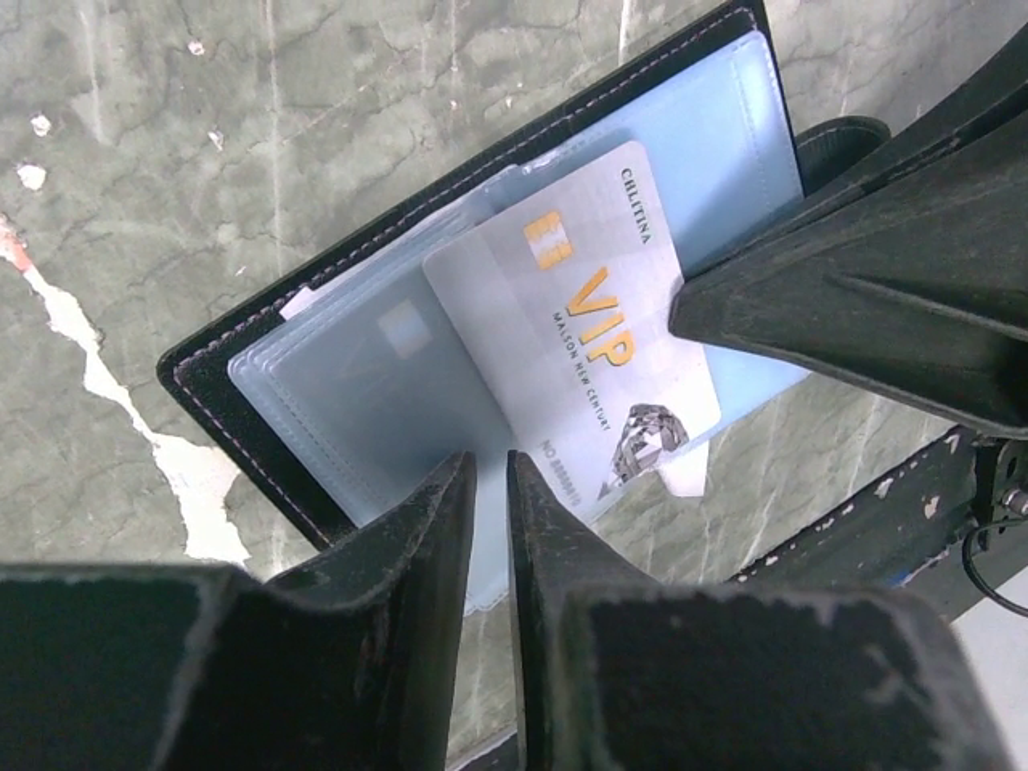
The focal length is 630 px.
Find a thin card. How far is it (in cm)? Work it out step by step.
Pixel: (554, 293)
Edge pixels: (491, 389), (680, 283)
Size in the image = √((680 − 491)² + (389 − 283)²) = 217 px
Actual size ≈ 5.3 cm
Distance = focal length × actual size / size in the image = 630 × 5.3 / 217 = 15.4 cm
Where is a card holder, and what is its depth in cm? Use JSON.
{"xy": [201, 370], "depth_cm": 12.5}
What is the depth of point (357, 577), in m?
0.074
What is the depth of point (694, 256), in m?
0.156
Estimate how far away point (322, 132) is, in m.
0.124
